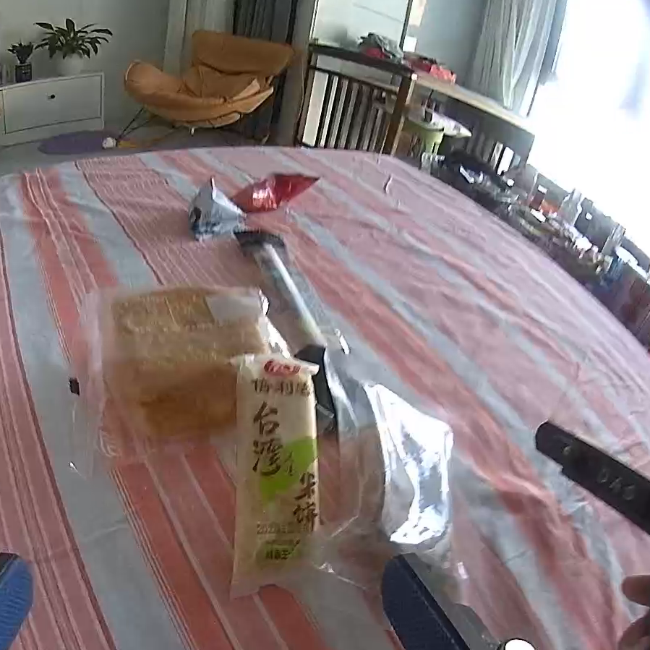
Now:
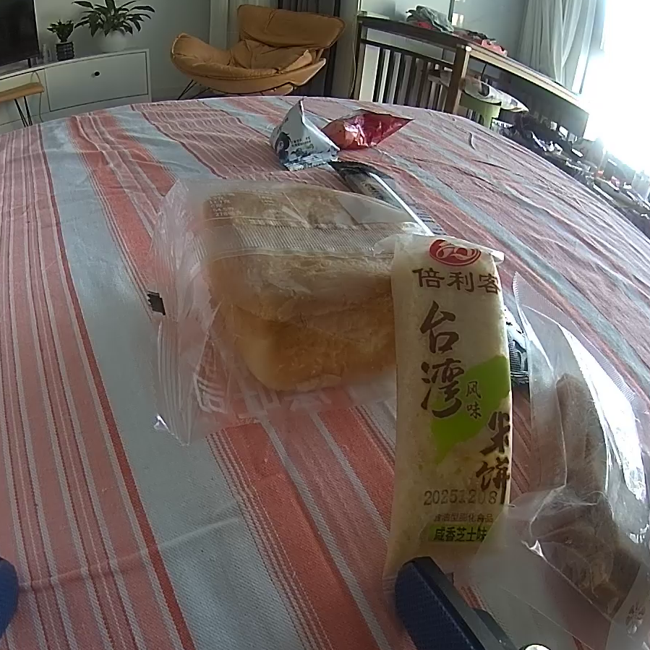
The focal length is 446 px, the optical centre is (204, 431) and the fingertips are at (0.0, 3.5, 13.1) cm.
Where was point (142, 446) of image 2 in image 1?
[65, 479]
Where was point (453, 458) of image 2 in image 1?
[276, 502]
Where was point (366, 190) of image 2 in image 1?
[257, 263]
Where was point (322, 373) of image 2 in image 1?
[186, 429]
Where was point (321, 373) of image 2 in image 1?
[186, 429]
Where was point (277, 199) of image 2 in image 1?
[159, 305]
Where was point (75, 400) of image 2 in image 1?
[23, 445]
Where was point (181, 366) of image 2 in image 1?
[89, 428]
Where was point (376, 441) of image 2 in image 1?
[223, 473]
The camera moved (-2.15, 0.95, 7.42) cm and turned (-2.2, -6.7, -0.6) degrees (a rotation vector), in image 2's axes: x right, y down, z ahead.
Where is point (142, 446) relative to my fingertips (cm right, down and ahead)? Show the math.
In image 1: (65, 479)
Lens distortion: too large to triangulate
Depth by eye: about 13.6 cm
Right of the camera = (x - centre x) * depth / focal length = (142 - 204) * 13.6 / 446 = -1.9 cm
Down from the camera = (y - centre y) * depth / focal length = (446 - 431) * 13.6 / 446 = 0.5 cm
Offset = (right, down, depth) - fingertips = (-1.9, 0.5, 13.6) - (0.0, 3.5, 13.1) = (-1.9, -3.0, 0.5) cm
Would the fingertips close on that exact spot? no
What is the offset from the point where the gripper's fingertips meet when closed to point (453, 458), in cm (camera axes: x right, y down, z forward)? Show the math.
In image 1: (276, 502)
Lens distortion: too large to triangulate
Depth by eye: about 9.9 cm
Right of the camera: about 6.2 cm
Down from the camera: about 0.7 cm
Offset = (right, down, depth) - fingertips = (6.2, 0.7, 9.9) - (0.0, 3.5, 13.1) = (6.2, -2.8, -3.2) cm
Would the fingertips close on that exact spot? no
